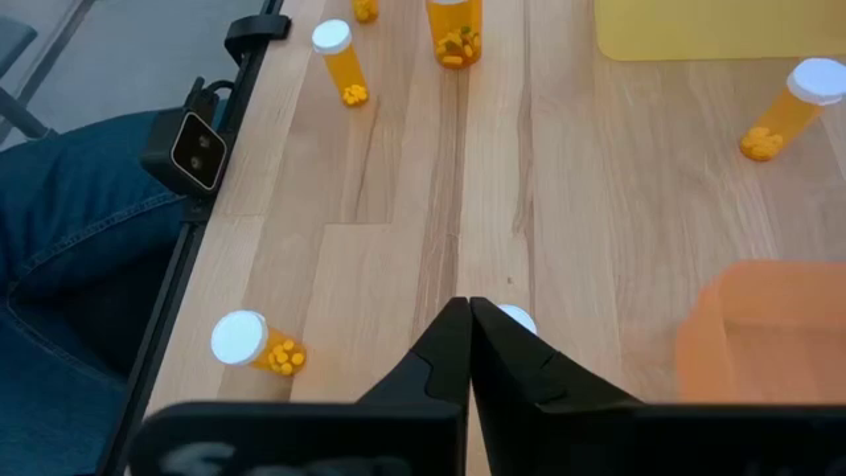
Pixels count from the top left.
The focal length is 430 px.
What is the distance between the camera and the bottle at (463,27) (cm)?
31.0 cm.
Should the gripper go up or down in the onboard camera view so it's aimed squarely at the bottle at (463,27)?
Up.
